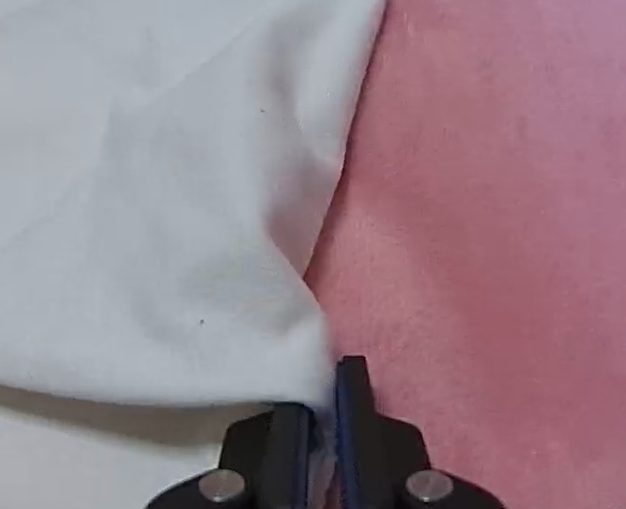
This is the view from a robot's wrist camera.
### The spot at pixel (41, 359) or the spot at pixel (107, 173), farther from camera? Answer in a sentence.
Seen from the camera, of the spot at pixel (41, 359) and the spot at pixel (107, 173) the further one is the spot at pixel (107, 173).

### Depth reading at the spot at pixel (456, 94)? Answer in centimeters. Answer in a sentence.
From the lens, the spot at pixel (456, 94) is about 15.0 centimeters away.

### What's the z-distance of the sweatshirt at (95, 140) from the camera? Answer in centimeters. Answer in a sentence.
The camera is separated from the sweatshirt at (95, 140) by 16.3 centimeters.

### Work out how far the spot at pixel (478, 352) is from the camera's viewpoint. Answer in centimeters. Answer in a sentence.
The camera sees the spot at pixel (478, 352) at a depth of 12.2 centimeters.

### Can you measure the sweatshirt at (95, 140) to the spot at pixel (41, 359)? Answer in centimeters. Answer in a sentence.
The sweatshirt at (95, 140) and the spot at pixel (41, 359) are 7.0 centimeters apart.

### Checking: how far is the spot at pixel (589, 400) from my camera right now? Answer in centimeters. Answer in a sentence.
The range from the camera to the spot at pixel (589, 400) is 11.0 centimeters.

